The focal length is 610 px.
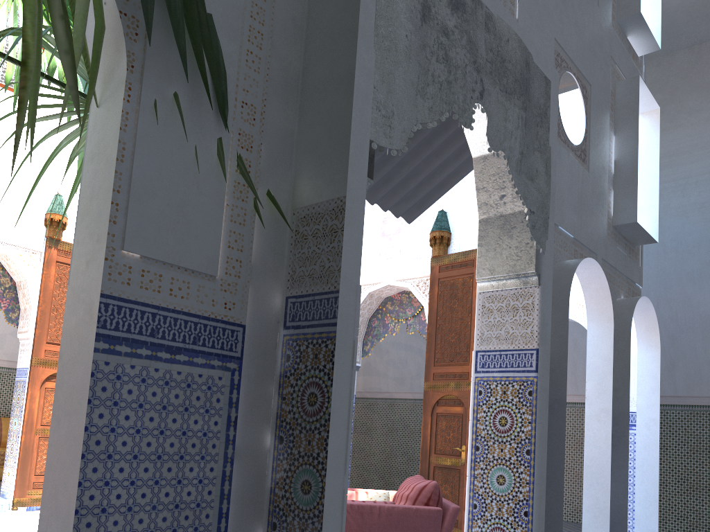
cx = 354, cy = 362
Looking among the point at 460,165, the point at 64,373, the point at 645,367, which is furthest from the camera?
the point at 645,367

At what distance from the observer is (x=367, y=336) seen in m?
6.34

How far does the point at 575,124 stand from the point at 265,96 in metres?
3.90

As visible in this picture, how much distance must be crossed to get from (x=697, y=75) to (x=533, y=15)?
15.0 ft

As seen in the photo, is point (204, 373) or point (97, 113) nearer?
point (97, 113)

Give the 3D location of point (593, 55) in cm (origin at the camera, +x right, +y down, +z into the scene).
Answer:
(145, -186, 368)

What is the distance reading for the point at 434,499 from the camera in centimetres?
346

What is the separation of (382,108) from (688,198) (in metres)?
5.92

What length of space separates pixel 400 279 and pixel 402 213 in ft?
8.12

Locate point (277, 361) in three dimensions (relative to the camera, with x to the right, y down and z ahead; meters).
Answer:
(-0.22, 0.00, 1.72)

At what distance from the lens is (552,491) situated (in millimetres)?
2869

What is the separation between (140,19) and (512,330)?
167 centimetres

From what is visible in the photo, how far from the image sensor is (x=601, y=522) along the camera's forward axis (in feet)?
10.9

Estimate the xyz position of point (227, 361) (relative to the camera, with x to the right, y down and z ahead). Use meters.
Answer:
(-0.33, 0.00, 1.57)

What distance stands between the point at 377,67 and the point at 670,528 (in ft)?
19.5

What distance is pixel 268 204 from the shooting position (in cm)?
171

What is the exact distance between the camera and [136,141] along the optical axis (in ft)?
4.53

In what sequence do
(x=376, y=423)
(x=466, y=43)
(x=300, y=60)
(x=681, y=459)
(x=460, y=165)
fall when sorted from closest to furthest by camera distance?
(x=300, y=60) < (x=466, y=43) < (x=460, y=165) < (x=681, y=459) < (x=376, y=423)

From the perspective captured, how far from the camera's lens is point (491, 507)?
7.88 ft

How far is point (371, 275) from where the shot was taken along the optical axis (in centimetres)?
602

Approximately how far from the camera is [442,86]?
1.85m

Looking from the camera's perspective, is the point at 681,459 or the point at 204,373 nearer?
the point at 204,373

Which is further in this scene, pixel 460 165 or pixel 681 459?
pixel 681 459
